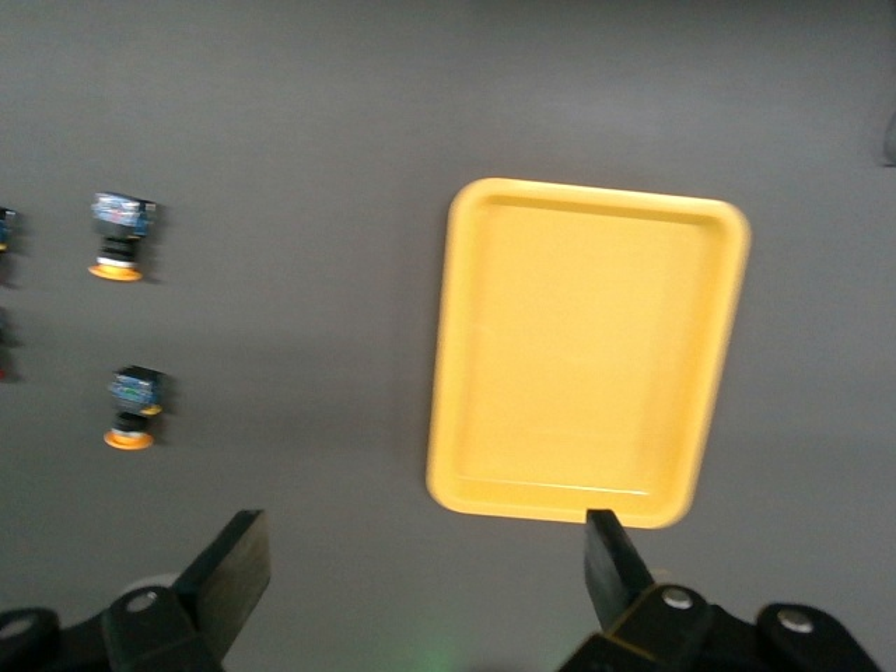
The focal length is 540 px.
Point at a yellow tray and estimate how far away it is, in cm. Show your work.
Location: (588, 349)
Edge pixels: (569, 521), (603, 190)
Size in pixels = √((603 - 569)² + (521 - 190)²) = 333 px
Physical size ≈ 33.4 cm
Depth = focal length · physical size / size in pixels = 540 · 33.4 / 333 = 54.2 cm
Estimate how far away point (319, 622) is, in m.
0.63
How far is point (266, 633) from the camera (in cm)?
63.7
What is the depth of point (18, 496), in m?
0.60
